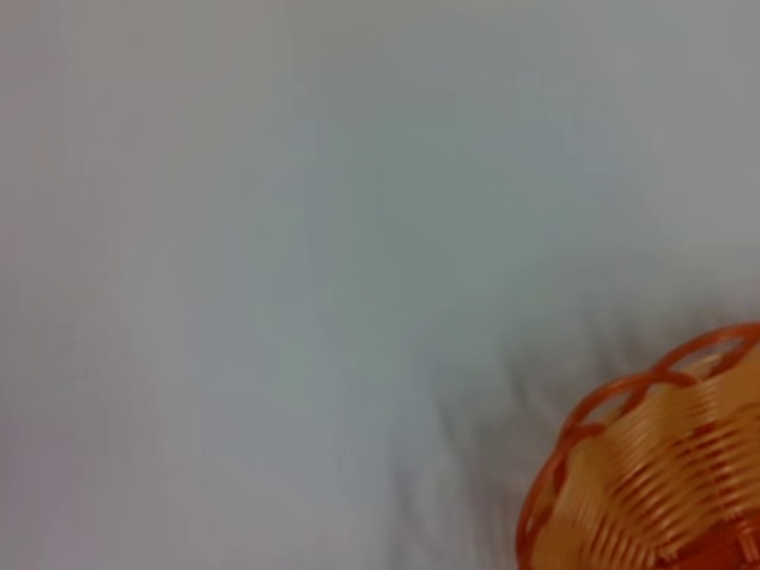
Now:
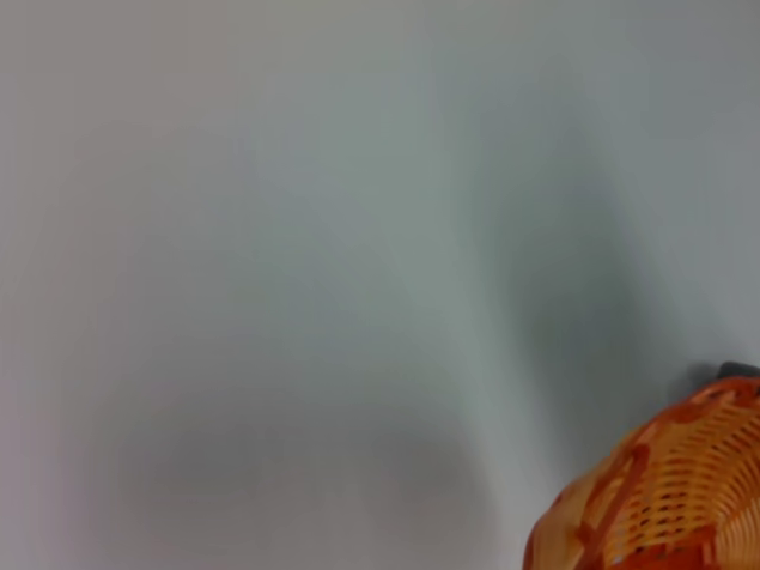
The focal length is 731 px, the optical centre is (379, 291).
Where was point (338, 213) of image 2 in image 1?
out of view
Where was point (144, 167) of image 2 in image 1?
out of view
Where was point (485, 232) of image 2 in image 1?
out of view
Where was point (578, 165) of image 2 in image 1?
out of view
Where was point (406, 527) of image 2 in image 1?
out of view
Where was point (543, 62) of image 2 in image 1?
out of view
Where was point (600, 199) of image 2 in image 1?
out of view
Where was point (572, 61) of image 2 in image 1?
out of view
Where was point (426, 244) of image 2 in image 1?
out of view
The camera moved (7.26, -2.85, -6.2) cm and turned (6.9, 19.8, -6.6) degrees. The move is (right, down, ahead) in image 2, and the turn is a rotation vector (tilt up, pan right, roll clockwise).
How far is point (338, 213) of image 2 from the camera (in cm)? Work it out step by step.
In image 1: out of view, so can't triangulate
Estimated depth: about 32.0 cm
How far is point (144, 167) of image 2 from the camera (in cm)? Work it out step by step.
In image 1: out of view, so can't triangulate
Estimated depth: about 30.3 cm
